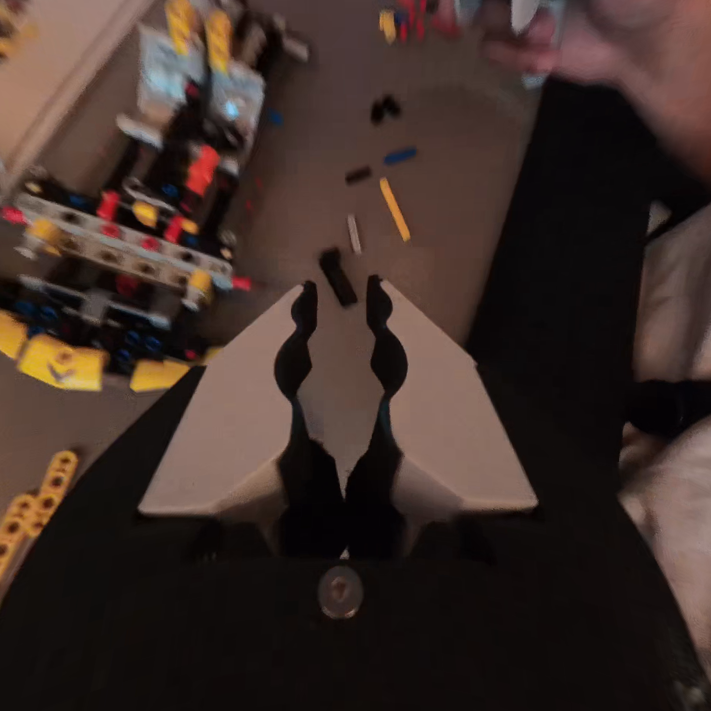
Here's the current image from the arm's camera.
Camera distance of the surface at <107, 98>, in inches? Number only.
7
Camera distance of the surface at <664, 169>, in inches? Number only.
13
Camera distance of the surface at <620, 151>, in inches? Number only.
11
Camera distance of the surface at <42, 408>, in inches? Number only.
6
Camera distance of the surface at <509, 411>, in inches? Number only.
3
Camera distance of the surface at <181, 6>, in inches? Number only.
6
